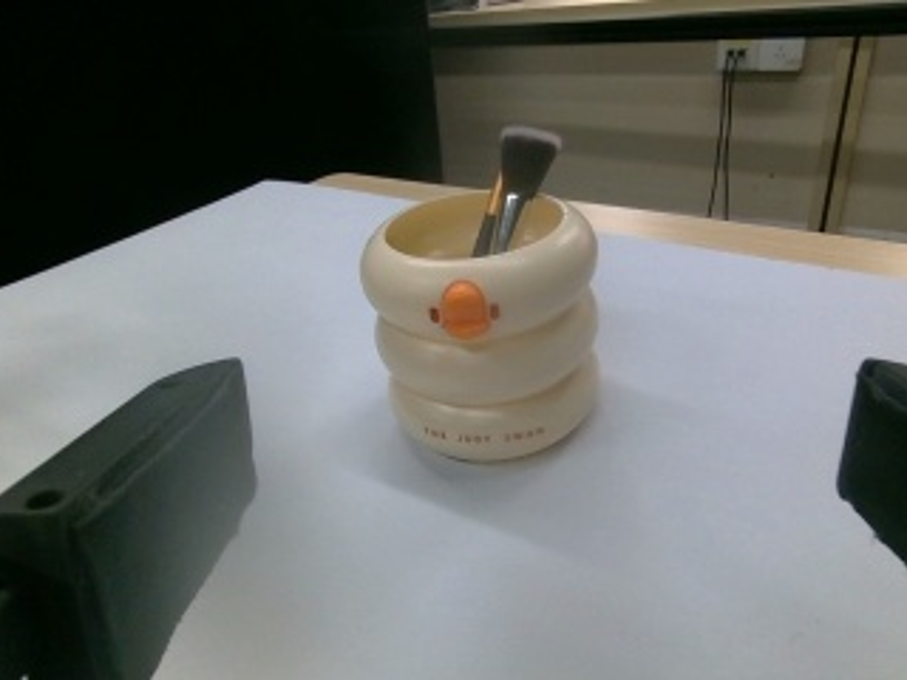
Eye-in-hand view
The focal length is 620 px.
Input: How wide do my fingers need to spread to hold the holder at (480, 330)? Say it as you would aloud.
Output: four inches
Input: What's the distance from my viewpoint to the holder at (480, 330)? Say it as you would aloud.
Output: nine inches
